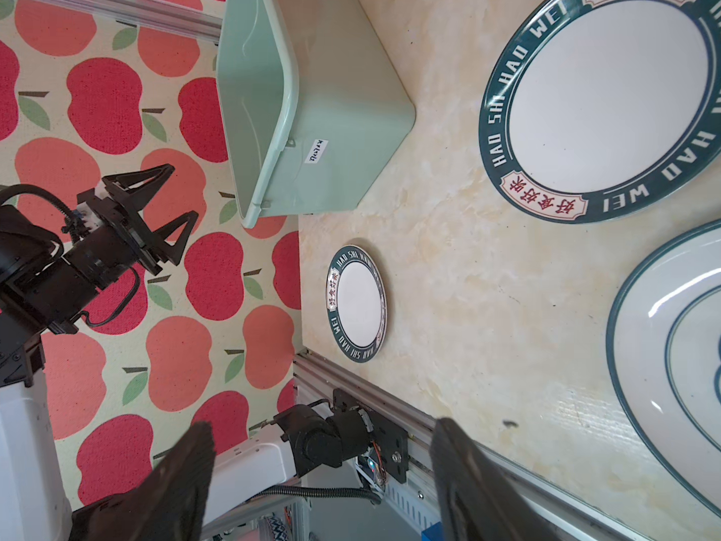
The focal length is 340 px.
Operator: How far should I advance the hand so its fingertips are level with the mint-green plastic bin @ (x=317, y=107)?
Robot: Approximately 13.0 in.
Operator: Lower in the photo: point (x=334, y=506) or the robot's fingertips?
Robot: Point (x=334, y=506).
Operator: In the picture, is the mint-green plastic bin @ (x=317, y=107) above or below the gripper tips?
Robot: Above.
